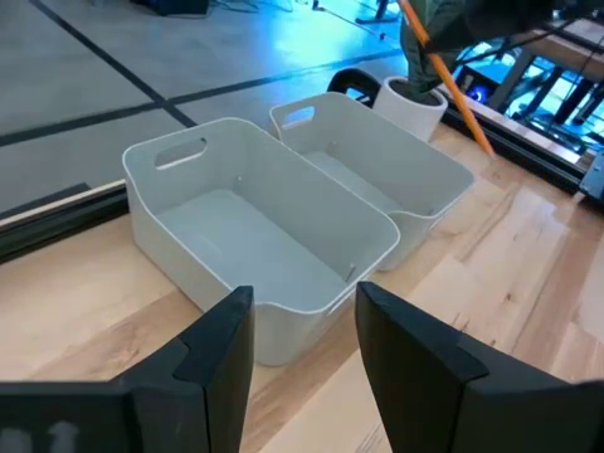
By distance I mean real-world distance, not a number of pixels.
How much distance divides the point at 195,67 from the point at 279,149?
2.687 m

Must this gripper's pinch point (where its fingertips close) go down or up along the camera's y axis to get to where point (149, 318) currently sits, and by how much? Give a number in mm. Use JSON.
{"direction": "down", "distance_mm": 49}

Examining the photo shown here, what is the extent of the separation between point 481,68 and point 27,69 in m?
2.690

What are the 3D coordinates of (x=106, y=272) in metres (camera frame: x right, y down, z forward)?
(-0.156, 0.037, 0.312)

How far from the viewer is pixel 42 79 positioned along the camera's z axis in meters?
2.103

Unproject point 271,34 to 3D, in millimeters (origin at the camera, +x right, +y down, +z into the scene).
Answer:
(-285, -1728, 3670)

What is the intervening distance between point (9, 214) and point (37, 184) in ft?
4.779

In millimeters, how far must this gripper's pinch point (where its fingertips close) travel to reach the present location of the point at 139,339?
217

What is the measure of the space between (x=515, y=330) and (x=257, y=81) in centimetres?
273.9

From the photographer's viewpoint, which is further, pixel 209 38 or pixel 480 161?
pixel 209 38

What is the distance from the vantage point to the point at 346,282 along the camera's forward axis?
379 millimetres

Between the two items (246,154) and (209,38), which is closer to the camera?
(246,154)

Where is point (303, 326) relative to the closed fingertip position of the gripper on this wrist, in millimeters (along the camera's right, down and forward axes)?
(0, 43, 147)

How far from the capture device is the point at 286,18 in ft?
13.619

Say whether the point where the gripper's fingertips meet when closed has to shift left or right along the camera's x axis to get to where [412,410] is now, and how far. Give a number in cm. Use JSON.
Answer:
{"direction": "right", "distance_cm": 2.0}

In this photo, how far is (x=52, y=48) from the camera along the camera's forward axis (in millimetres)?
2399

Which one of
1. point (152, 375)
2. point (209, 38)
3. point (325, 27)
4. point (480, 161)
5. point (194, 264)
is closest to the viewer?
point (152, 375)

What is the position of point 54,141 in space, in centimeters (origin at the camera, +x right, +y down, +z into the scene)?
(-112.0, -38.5, 174.8)

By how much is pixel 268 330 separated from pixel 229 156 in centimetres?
20.1

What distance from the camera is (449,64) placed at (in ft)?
1.803

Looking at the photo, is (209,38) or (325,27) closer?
(209,38)

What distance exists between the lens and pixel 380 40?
4.470 meters

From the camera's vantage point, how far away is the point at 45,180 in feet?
5.084

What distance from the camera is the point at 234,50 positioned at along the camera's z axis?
3.154 meters

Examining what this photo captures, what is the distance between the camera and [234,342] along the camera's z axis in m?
0.074

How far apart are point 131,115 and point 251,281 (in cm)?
204.3

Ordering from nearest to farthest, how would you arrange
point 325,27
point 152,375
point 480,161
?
point 152,375
point 480,161
point 325,27
